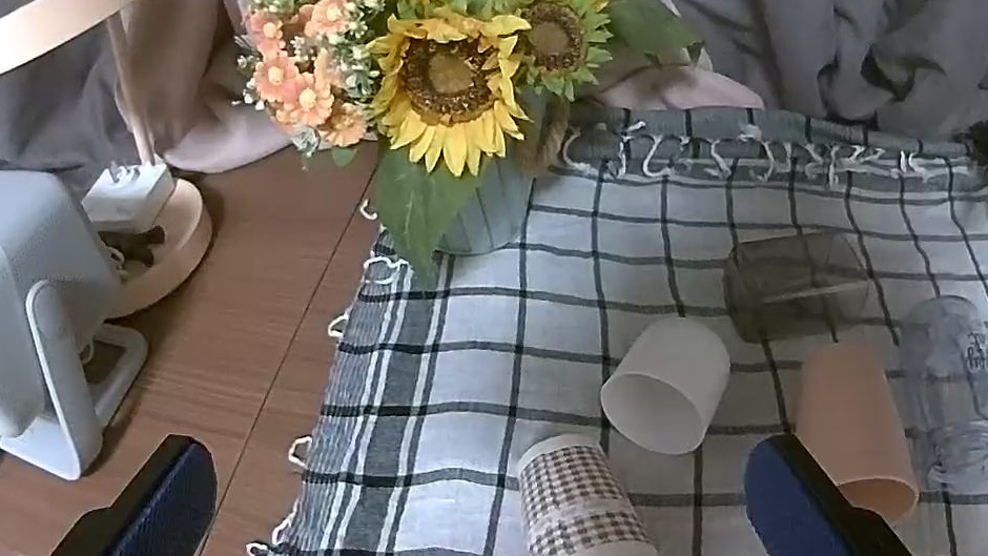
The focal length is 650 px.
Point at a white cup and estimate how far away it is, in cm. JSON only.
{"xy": [664, 389], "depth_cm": 34.7}
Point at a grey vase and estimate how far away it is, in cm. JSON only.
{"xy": [495, 213], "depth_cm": 50.1}
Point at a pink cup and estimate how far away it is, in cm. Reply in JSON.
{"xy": [845, 413], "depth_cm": 31.7}
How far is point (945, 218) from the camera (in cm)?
51.1
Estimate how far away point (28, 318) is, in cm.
33.3
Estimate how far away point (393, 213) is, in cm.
41.7
